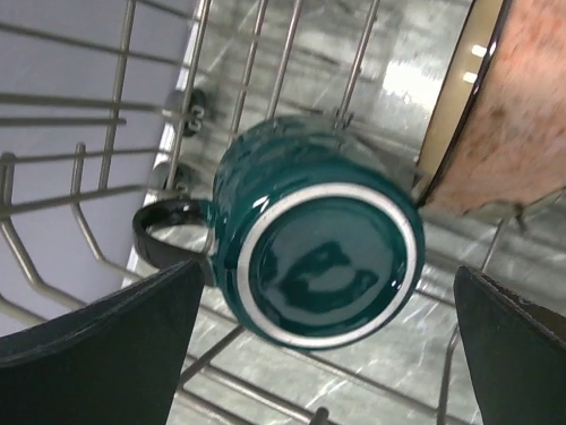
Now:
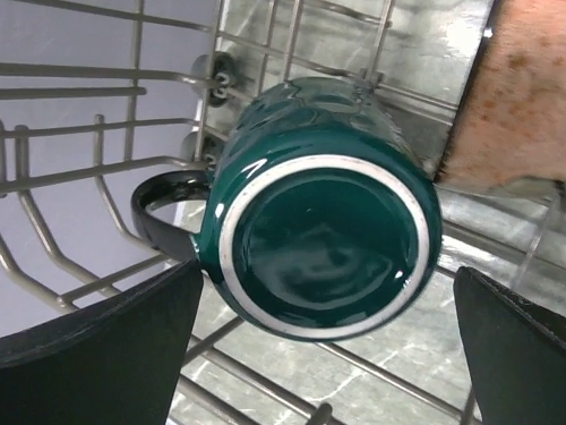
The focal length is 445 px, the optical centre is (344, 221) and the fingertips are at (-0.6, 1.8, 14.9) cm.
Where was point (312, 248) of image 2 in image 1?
[316, 265]
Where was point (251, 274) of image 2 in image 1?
[263, 289]
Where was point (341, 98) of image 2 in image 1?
[331, 134]
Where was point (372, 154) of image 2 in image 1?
[374, 184]
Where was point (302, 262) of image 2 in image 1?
[307, 277]
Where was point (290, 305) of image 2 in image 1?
[293, 316]
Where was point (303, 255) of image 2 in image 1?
[309, 271]
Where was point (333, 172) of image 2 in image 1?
[341, 199]
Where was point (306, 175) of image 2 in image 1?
[318, 201]
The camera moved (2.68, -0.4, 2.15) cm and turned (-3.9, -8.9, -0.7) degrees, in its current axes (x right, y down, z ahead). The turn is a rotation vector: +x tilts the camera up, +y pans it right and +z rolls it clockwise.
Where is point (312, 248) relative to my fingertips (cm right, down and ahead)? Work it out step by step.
Same point in image 1: (316, 265)
Lens distortion: small
With the camera's turn undone = (316, 265) rotated by (3.9, 8.9, 0.7) degrees = (385, 235)
Parallax in x = 385 − 312 = 73 px
Pixels from centre = 385 − 344 = 41 px
Depth = (focal length × move right − pixels from centre × move ahead) / parallax = (445 × 2.68 − 41 × 2.15) / 73 = (1192.6 − 88.15) / 73 = 1104.45 / 73 = 15.1 cm
Right of the camera = (x − centre x) × depth / focal length = (312 − 344) × 15.1 / 445 = -1.1 cm
Down from the camera = (y − centre y) × depth / focal length = (248 − 221) × 15.1 / 445 = 0.9 cm
Offset = (right, down, depth) − fingertips = (-1.1, 0.9, 15.1) − (-0.6, 1.8, 14.9) = (-0.5, -0.9, 0.2) cm
Would the fingertips close on that exact spot? maybe
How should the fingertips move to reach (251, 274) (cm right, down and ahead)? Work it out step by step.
Same point in image 1: (263, 289)
Lens distortion: small
With the camera's turn undone = (263, 289) rotated by (3.9, 8.9, 0.7) degrees = (333, 257)
Parallax in x = 333 − 251 = 82 px
Pixels from centre = 333 − 344 = -11 px
Depth = (focal length × move right − pixels from centre × move ahead) / parallax = (445 × 2.68 − (-11) × 2.15) / 82 = (1192.6 − (-23.65)) / 82 = 1216.25 / 82 = 14.8 cm
Right of the camera = (x − centre x) × depth / focal length = (251 − 344) × 14.8 / 445 = -3.1 cm
Down from the camera = (y − centre y) × depth / focal length = (274 − 221) × 14.8 / 445 = 1.8 cm
Offset = (right, down, depth) − fingertips = (-3.1, 1.8, 14.8) − (-0.6, 1.8, 14.9) = (-2.5, 0.0, -0.1) cm
Would the fingertips close on that exact spot? maybe
